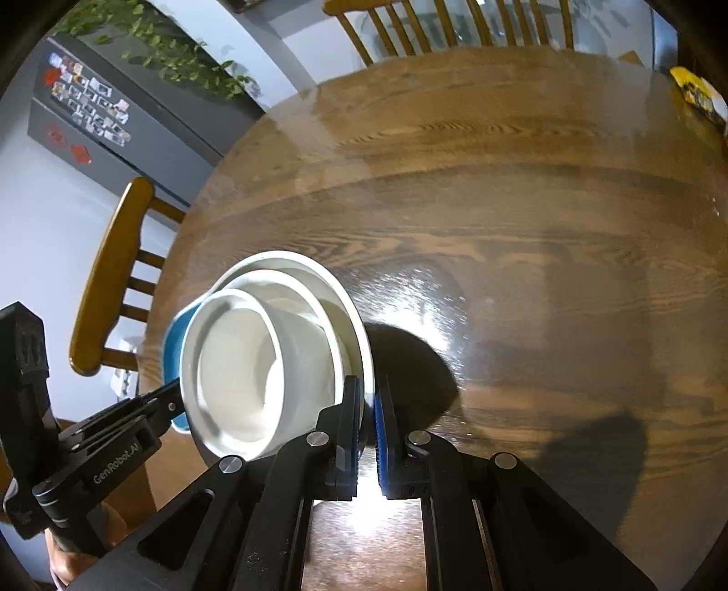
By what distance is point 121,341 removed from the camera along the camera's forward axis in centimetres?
116.4

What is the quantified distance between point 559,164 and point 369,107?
26.3 cm

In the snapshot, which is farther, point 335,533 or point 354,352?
point 335,533

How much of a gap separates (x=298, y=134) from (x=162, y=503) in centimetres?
59.1

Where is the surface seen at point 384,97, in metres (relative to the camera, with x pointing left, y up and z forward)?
(-0.031, 0.301, 0.310)

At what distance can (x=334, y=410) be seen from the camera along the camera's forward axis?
0.095 metres

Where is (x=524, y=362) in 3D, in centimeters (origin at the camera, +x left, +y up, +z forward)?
(-10.5, -3.3, 15.8)

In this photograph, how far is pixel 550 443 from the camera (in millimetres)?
133

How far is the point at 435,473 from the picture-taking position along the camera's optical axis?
6.2 cm

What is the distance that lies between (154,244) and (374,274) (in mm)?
1840

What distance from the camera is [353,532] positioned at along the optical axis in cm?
16.3

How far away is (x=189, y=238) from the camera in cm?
40.9

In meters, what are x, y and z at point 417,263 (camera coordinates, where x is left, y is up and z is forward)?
(-0.043, 0.038, 0.212)

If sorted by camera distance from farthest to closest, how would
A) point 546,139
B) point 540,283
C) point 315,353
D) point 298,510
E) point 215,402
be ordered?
point 546,139
point 540,283
point 215,402
point 315,353
point 298,510

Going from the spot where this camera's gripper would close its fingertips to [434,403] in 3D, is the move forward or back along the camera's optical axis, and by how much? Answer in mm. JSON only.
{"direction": "forward", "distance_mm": 46}

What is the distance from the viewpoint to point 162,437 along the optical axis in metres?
0.290

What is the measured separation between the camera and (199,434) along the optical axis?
0.421 ft

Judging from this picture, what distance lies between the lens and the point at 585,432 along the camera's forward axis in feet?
0.407

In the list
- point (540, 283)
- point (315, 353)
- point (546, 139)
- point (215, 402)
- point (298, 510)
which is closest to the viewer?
point (298, 510)

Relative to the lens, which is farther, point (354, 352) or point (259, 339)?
point (259, 339)

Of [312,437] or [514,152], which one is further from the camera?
[514,152]

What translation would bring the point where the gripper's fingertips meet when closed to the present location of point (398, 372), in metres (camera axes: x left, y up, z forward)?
(-0.024, -0.006, 0.063)

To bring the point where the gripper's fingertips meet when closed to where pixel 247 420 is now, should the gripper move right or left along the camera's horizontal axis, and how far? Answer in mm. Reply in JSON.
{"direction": "left", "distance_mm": 67}

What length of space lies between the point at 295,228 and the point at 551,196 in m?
0.251

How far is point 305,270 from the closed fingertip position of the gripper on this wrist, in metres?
0.066

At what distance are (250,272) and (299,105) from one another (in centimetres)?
45.1

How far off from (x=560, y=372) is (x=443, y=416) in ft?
0.274
